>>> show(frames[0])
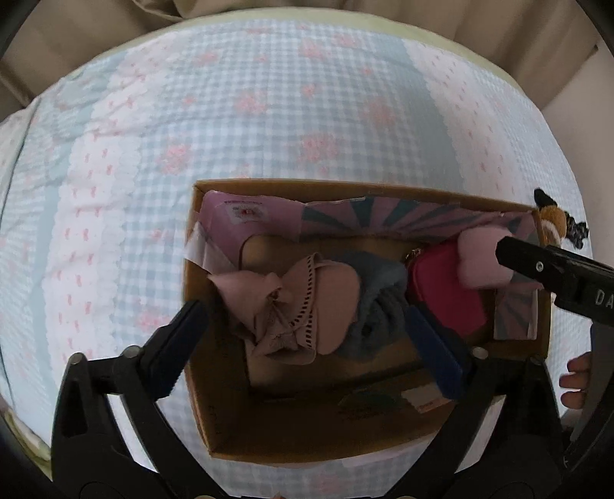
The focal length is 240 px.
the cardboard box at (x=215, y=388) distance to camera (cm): 12
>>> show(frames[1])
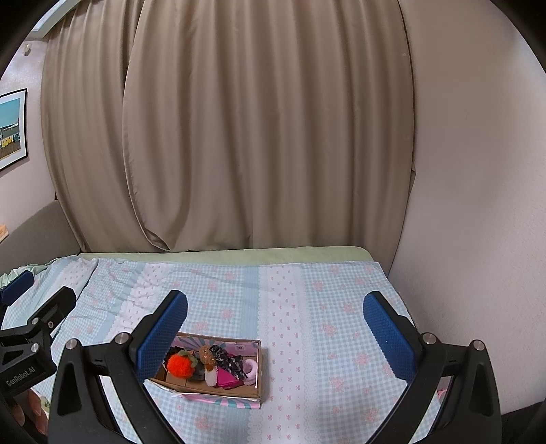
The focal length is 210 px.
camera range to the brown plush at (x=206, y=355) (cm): 48
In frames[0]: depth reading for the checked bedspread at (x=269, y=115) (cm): 24
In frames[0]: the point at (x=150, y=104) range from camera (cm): 23
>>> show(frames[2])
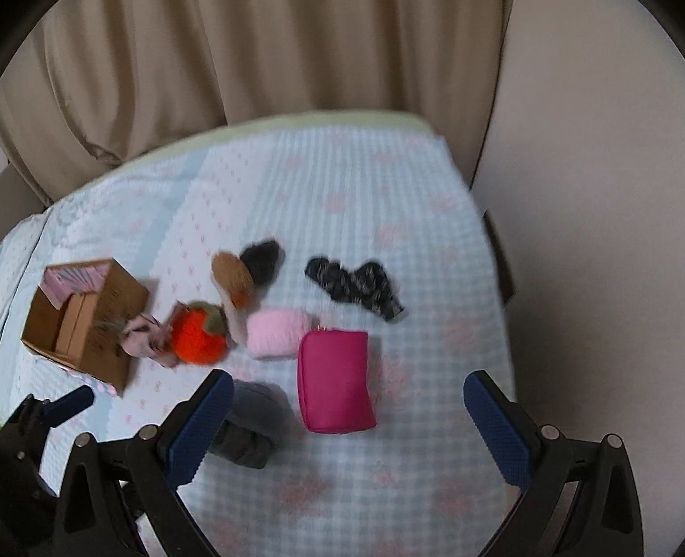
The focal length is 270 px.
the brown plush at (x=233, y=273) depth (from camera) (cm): 31
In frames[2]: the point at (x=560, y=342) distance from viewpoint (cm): 35
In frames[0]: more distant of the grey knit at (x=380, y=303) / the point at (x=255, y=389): point at (x=255, y=389)
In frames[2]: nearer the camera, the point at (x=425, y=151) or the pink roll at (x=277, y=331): pink roll at (x=277, y=331)
